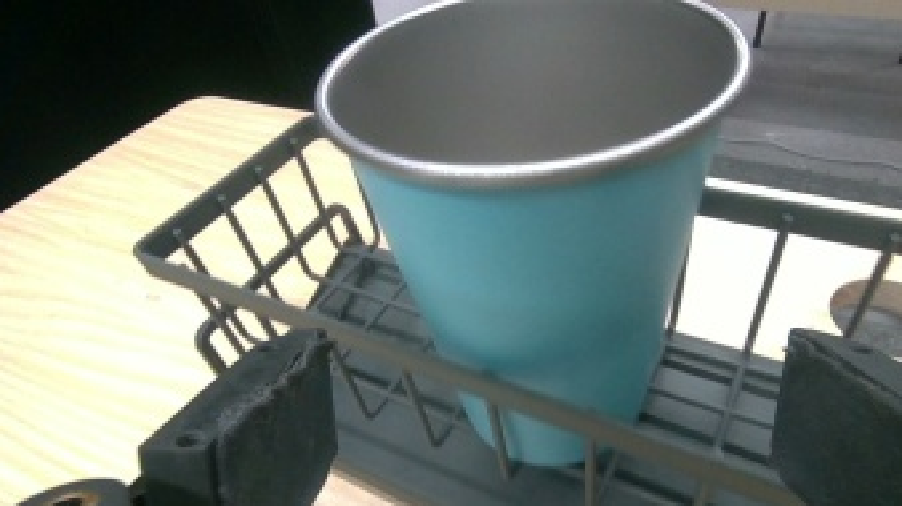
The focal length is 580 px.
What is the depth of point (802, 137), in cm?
142.5
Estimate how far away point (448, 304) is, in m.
0.126
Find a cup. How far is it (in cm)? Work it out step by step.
Location: (533, 267)
Edges: (316, 105), (690, 221)
Apparent span = √((690 - 316)² + (221 - 105)²) = 392 px
Actual span ≈ 7.7 cm
Depth = focal length · actual span / apparent span = 580 · 7.7 / 392 = 11.4 cm
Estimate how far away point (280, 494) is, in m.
0.072
